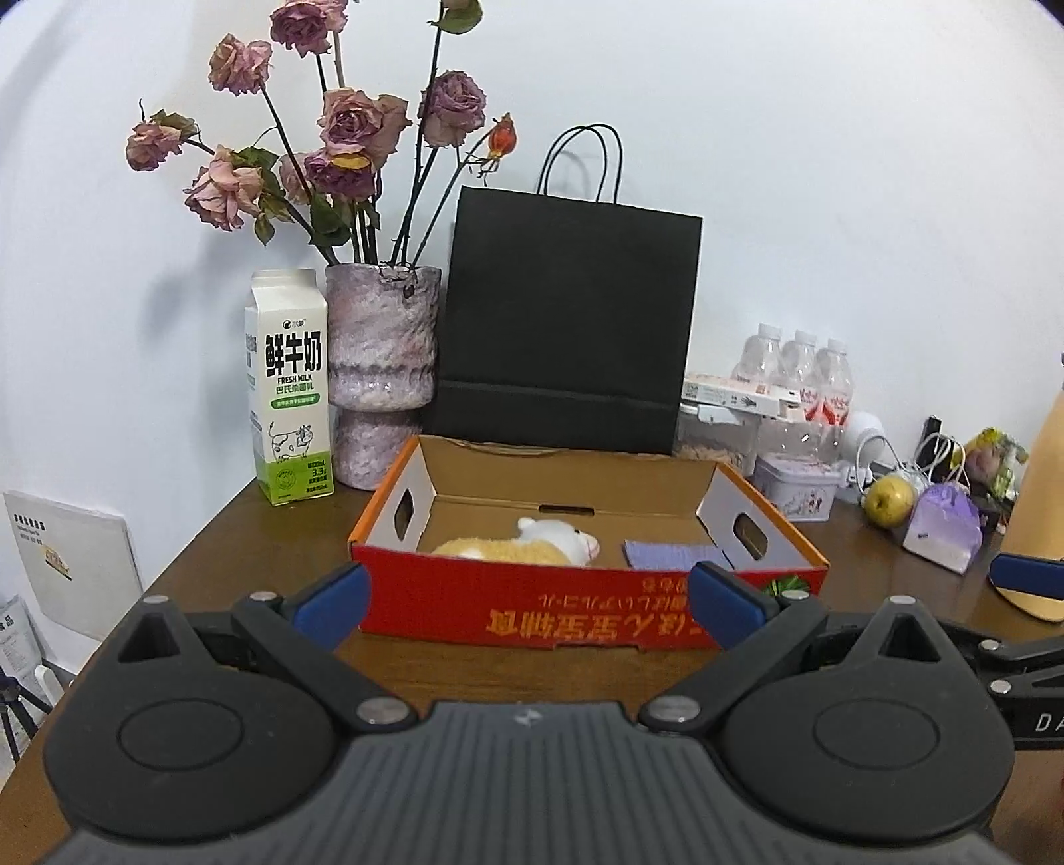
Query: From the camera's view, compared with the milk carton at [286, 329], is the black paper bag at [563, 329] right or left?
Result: Right.
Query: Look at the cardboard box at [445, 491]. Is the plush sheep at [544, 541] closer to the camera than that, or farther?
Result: Closer.
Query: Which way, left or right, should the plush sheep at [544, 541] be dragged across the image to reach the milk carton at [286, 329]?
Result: Left.
